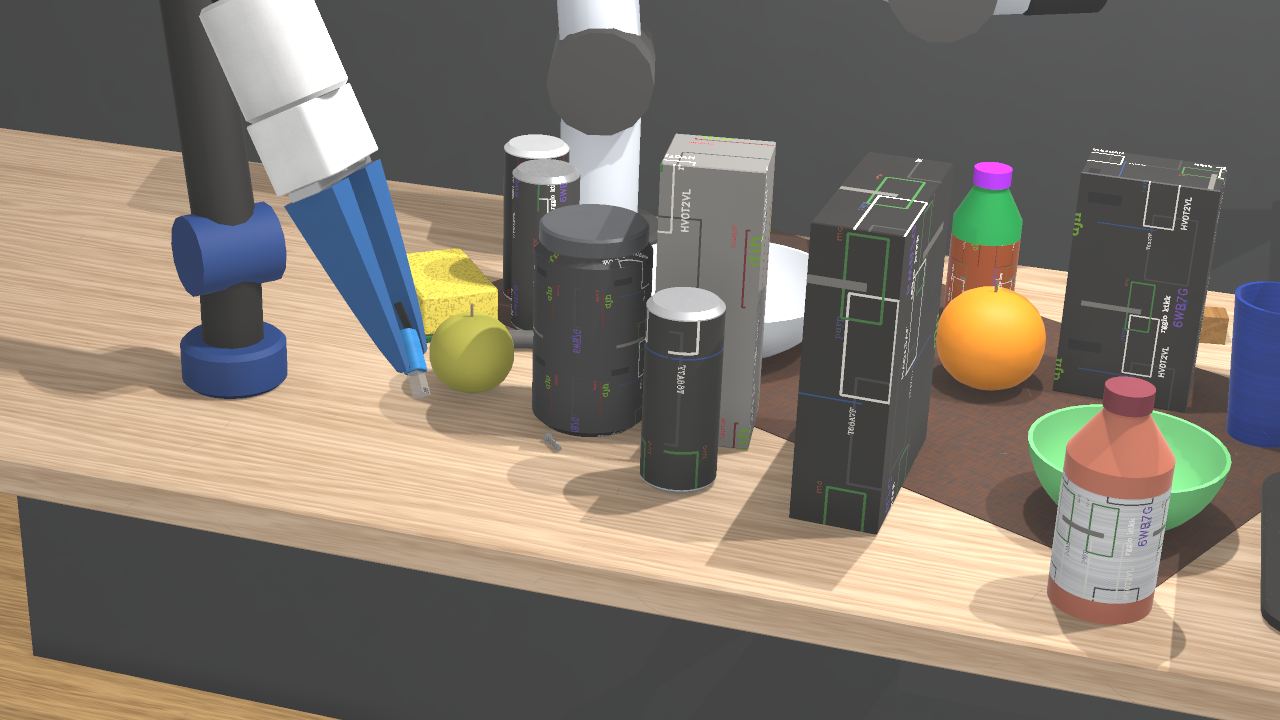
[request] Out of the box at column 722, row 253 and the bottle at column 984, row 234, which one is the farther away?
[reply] the bottle
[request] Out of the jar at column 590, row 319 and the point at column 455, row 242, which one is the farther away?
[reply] the point at column 455, row 242
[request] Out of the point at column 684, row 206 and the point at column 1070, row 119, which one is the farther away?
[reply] the point at column 1070, row 119
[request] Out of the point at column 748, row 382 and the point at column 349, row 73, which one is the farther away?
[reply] the point at column 349, row 73
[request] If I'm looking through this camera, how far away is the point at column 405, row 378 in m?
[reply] approximately 1.52m
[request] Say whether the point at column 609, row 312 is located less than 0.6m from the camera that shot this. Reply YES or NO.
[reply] NO
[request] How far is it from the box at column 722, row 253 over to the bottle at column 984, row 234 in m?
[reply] approximately 0.31m
